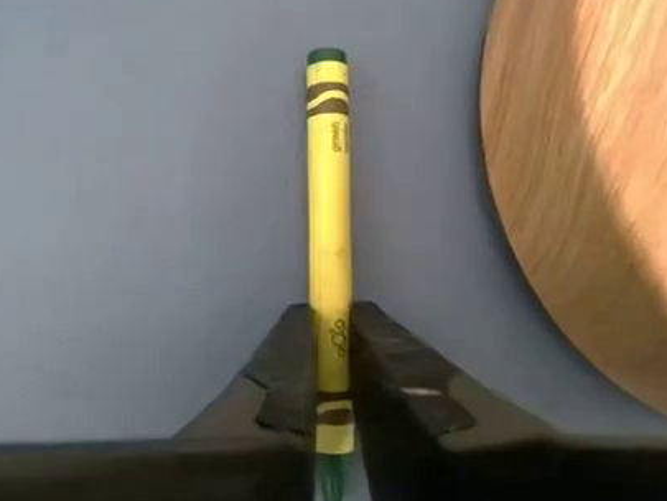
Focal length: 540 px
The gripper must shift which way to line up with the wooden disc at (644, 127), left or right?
Right.
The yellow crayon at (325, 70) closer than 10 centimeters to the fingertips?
Yep.
